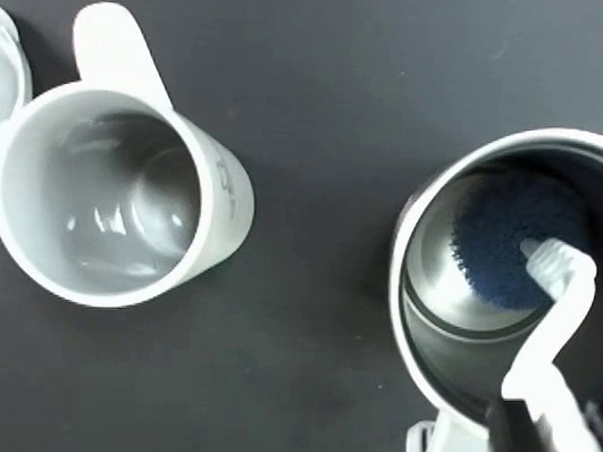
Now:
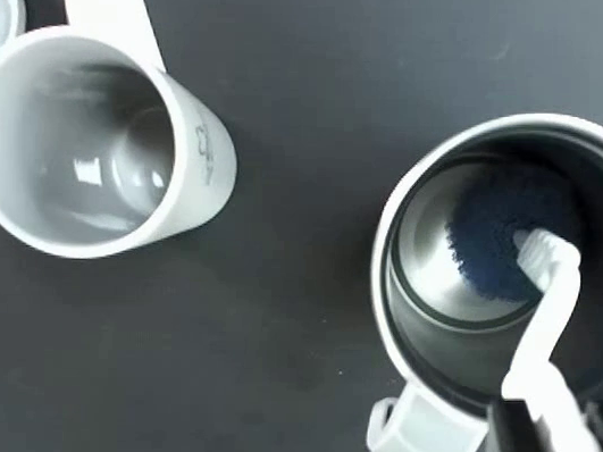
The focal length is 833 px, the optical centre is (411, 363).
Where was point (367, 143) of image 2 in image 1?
[378, 159]
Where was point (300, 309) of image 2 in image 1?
[331, 330]
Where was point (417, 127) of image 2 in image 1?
[423, 141]
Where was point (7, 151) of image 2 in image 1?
[35, 210]
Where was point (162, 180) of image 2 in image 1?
[184, 220]
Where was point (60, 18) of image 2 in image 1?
[72, 74]
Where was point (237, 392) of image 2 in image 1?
[279, 419]
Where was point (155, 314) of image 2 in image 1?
[189, 352]
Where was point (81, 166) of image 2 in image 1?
[103, 216]
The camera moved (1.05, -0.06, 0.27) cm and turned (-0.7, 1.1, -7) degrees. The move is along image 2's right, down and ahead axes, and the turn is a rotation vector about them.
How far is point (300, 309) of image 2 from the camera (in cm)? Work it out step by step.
Same point in image 1: (331, 330)
Lens distortion: small
Corrected for the turn = (331, 330) rotated by (0.7, -1.1, 7) degrees = (320, 309)
Disparity in x = 320 - 300 = 20 px
Pixels from centre = 320 - 411 = -91 px
Depth = (focal length * move right - pixels from centre * move ahead) / disparity = (833 * 1.05 - (-91) * 0.27) / 20 = (874.65 - (-24.57)) / 20 = 899.22 / 20 = 45.0 cm
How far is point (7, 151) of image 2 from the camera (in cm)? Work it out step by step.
Same point in image 1: (35, 210)
Lens distortion: small
Corrected for the turn = (35, 210) rotated by (0.7, -1.1, 7) degrees = (37, 152)
Disparity in x = 37 - 7 = 30 px
Pixels from centre = 37 - 411 = -374 px
Depth = (focal length * move right - pixels from centre * move ahead) / disparity = (833 * 1.05 - (-374) * 0.27) / 30 = (874.65 - (-100.98)) / 30 = 975.63 / 30 = 32.5 cm
